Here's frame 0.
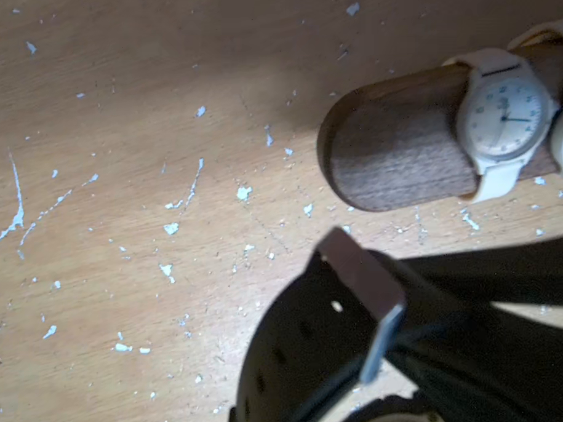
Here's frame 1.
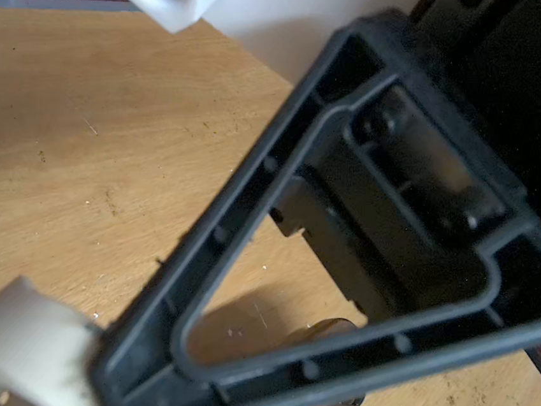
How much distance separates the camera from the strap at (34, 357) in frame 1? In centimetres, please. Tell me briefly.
6.5 centimetres or so.
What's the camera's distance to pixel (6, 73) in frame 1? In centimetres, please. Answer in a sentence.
The depth is 38.8 centimetres.
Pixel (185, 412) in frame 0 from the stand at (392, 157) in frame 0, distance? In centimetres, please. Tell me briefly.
Roughly 21.0 centimetres in a straight line.
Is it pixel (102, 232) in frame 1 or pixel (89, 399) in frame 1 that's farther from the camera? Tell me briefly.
Farther: pixel (102, 232) in frame 1
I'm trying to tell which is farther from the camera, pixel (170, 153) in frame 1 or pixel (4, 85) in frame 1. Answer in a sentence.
It's pixel (170, 153) in frame 1.
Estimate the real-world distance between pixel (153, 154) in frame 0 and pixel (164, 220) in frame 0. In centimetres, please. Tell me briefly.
Roughly 3.9 centimetres in a straight line.
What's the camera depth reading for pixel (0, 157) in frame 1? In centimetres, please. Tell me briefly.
Somewhere near 34.4 centimetres.
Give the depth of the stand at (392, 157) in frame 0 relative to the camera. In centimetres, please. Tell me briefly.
Roughly 16.9 centimetres from the viewpoint.
